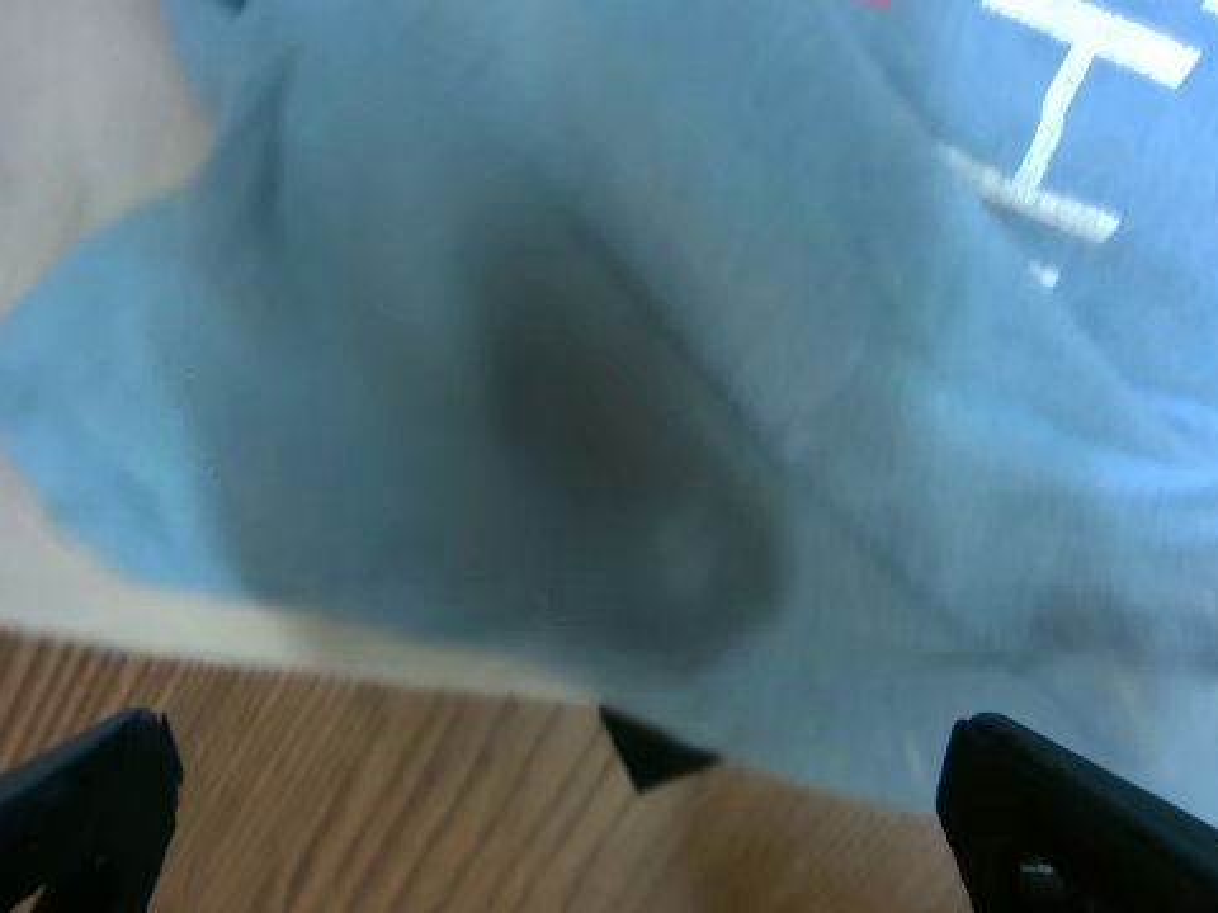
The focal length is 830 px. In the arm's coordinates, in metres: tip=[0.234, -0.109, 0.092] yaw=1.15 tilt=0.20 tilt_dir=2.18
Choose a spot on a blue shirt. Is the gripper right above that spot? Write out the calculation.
Blue shirt: pixel (772, 330)
Spot straight below the gripper: (518, 511)
Error right in the picture ≈ 0.048 m
Error up in the picture ≈ 0.040 m
Picture right, in the arm's axes = (cos(yaw), sin(yaw)) = (cos(1.15), sin(1.15)) = (0.408, 0.913)
Picture up, in the arm's axes = (-sin(yaw), cos(yaw)) = (-0.913, 0.408)
Move = error right * picture right + error up * picture up = 0.048 * (0.408, 0.913) + 0.040 * (-0.913, 0.408) = (-0.017, 0.060) m
Goal = tip + move = (0.234, -0.109) + (-0.017, 0.060) = (0.217, -0.049) m
Length of the move = sqrt((-0.017)^2 + 0.060^2) = 0.062 m
Lined up (within 0.02 m)? 0.062 >= 0.02, so no
